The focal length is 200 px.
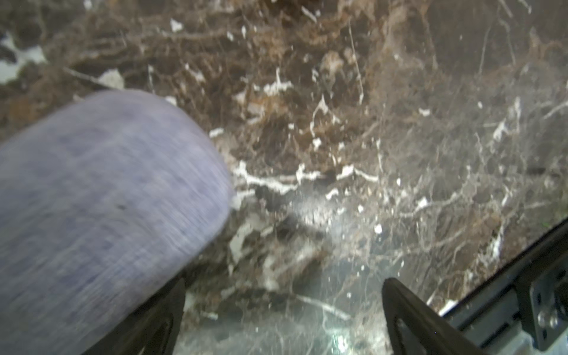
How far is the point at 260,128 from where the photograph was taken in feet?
0.349

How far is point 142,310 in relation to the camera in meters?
0.073

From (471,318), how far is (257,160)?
0.702ft

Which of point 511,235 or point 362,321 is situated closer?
point 362,321

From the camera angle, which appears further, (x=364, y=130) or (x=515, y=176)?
(x=515, y=176)

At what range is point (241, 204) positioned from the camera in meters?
0.106

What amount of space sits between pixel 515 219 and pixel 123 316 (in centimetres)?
28.2

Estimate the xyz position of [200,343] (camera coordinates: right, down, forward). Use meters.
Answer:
(-0.042, 0.081, 0.103)

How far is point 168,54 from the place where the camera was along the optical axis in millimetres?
93

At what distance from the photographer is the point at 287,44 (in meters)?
0.108

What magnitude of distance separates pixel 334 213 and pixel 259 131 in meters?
0.064

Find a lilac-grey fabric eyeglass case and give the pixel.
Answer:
(101, 200)

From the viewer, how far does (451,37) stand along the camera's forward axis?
0.142m

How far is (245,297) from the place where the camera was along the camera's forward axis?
109mm

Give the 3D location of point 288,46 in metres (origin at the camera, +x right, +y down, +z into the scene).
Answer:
(0.004, -0.067, 0.109)

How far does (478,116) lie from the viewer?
15.4cm

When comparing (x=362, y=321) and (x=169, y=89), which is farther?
(x=362, y=321)

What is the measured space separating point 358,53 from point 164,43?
106 millimetres
